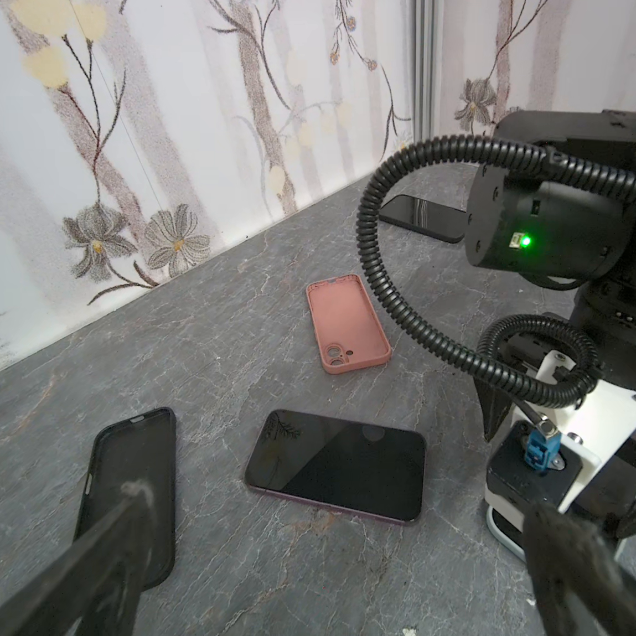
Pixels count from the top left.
Prompt: whats the distance to the pink phone case at [351, 341] from the gripper fingers
Report lengths in cm. A rough figure will do.
Response: 32 centimetres

Prompt: Sideways distance, fingertips to the black phone case at [134, 448] in cm? A rough figure will do.
Response: Left by 19 centimetres

Prompt: Is the target, the purple-edged phone, left or right of where the fingers are?
Response: Right

